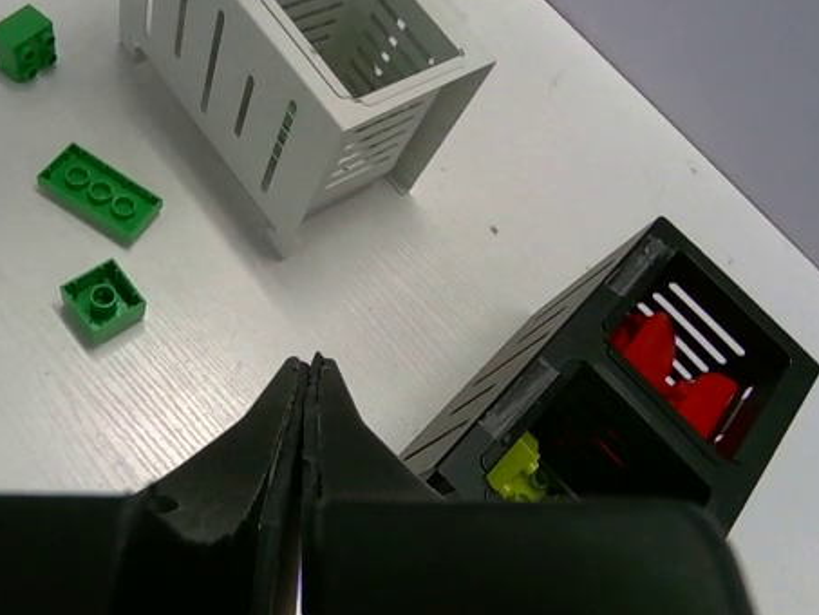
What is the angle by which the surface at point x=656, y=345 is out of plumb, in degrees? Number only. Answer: 58
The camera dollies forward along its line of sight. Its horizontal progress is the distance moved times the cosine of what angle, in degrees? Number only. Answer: 58
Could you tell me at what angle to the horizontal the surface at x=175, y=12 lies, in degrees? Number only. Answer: 88
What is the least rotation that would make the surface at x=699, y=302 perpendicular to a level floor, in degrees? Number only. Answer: 2
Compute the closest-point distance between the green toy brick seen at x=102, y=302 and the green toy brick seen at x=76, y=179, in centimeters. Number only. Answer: 1.9
